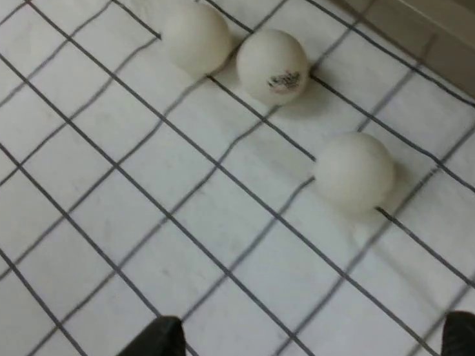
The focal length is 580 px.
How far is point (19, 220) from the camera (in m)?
0.343
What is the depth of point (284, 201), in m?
0.323
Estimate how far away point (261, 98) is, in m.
0.331
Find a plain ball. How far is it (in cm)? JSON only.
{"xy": [197, 39], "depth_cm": 33.5}
